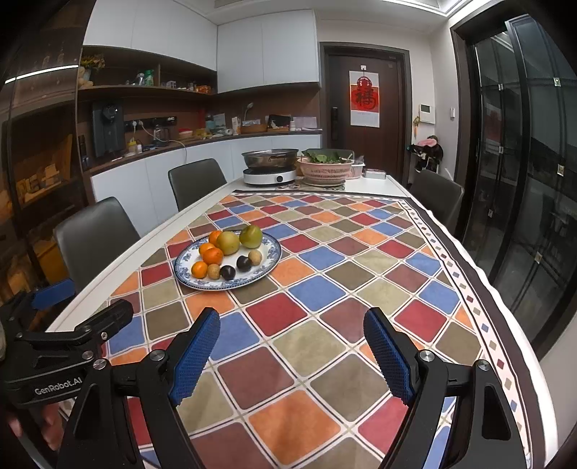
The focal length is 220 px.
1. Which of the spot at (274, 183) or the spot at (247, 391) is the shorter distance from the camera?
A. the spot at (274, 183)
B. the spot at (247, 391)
B. the spot at (247, 391)
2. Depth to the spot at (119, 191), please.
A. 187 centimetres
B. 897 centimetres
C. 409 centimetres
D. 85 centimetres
D. 85 centimetres
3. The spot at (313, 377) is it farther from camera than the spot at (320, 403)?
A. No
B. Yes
B. Yes
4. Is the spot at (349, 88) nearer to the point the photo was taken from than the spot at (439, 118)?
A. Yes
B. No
B. No
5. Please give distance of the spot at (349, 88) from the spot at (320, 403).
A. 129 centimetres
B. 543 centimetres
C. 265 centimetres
C. 265 centimetres
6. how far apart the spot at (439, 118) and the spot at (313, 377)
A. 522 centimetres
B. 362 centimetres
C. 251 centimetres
C. 251 centimetres
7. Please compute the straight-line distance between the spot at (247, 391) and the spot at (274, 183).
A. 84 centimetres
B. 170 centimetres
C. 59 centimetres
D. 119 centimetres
A. 84 centimetres
